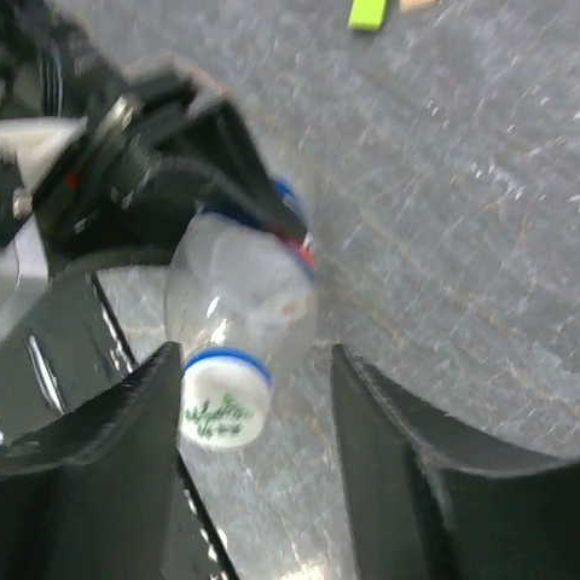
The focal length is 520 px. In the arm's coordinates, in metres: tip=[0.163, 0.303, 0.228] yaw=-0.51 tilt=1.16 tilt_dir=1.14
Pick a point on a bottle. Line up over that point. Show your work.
Bottle: at (242, 302)
Where the gripper would land: (273, 362)
Gap right in the picture ≈ -0.015 m
Gap up in the picture ≈ 0.026 m
Picture right, in the arm's axes = (cos(yaw), sin(yaw)) = (cos(-0.51), sin(-0.51)) = (0.873, -0.488)
Picture up, in the arm's axes = (-sin(yaw), cos(yaw)) = (0.488, 0.873)
Move = gap right × picture right + gap up × picture up = -0.015 × (0.873, -0.488) + 0.026 × (0.488, 0.873) = (0.000, 0.030) m
New position = tip + move = (0.163, 0.303) + (0.000, 0.030) = (0.163, 0.333) m
Length of the move = √(0.000² + 0.030²) = 0.030 m
Lined up before the move (within 0.02 m)? 0.030 ≥ 0.02, so no
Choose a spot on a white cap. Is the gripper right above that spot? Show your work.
White cap: at (228, 387)
Where the gripper would land: (273, 362)
Gap right in the picture ≈ -0.011 m
Gap up in the picture ≈ -0.009 m
Picture right, in the arm's axes = (cos(yaw), sin(yaw)) = (cos(-0.51), sin(-0.51)) = (0.873, -0.488)
Picture up, in the arm's axes = (-sin(yaw), cos(yaw)) = (0.488, 0.873)
Move = gap right × picture right + gap up × picture up = -0.011 × (0.873, -0.488) + (-0.009) × (0.488, 0.873) = (-0.014, -0.002) m
New position = tip + move = (0.163, 0.303) + (-0.014, -0.002) = (0.149, 0.301) m
Length of the move = √((-0.014)² + (-0.002)²) = 0.014 m
Lined up (within 0.02 m)? 0.014 < 0.02, so yes
